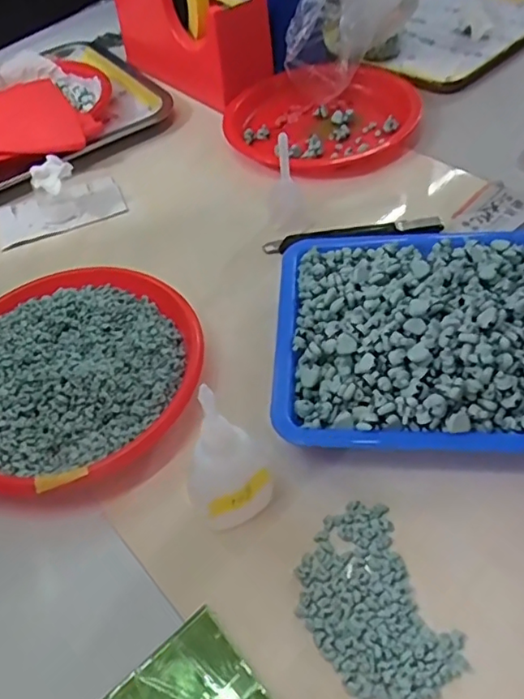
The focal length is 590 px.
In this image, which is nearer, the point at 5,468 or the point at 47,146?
the point at 5,468

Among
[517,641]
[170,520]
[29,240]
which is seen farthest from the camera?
[29,240]

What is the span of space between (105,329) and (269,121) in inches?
12.20

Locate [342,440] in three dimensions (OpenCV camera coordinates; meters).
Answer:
(0.044, 0.050, 0.332)

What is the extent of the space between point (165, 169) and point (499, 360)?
0.358 metres

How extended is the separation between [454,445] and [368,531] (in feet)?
0.212

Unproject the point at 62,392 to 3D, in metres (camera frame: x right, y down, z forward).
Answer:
(-0.126, 0.027, 0.370)

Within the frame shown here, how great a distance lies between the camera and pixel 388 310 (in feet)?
1.200

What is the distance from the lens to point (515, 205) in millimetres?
473

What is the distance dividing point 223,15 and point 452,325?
39.3cm

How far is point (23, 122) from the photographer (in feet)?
1.863

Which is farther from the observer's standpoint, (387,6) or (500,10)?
(500,10)

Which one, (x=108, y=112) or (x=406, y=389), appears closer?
(x=406, y=389)

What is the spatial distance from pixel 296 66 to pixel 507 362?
401mm

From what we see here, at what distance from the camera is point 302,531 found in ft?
1.070

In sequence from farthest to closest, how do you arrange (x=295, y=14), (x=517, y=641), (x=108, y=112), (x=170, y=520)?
1. (x=108, y=112)
2. (x=295, y=14)
3. (x=170, y=520)
4. (x=517, y=641)

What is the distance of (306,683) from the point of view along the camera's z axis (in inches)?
10.96

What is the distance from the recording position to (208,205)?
0.512 metres

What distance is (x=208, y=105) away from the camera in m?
0.622

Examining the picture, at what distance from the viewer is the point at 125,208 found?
20.67 inches

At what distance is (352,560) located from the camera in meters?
0.310

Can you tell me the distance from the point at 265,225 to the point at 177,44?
0.273 meters

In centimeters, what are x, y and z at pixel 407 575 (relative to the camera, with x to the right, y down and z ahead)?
(7.2, 11.2, 30.4)
